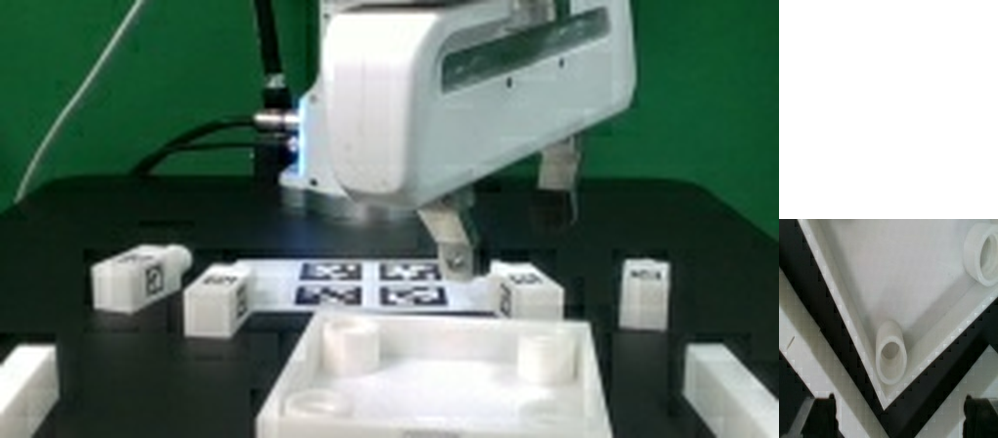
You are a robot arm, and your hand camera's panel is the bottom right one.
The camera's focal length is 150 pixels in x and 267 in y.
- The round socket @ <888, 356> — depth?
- Estimated at 18.9 cm.
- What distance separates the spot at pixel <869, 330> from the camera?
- It's roughly 18.0 cm from the lens.
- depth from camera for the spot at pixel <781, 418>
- It's 19.5 cm away.
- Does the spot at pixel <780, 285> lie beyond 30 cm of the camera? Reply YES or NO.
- NO
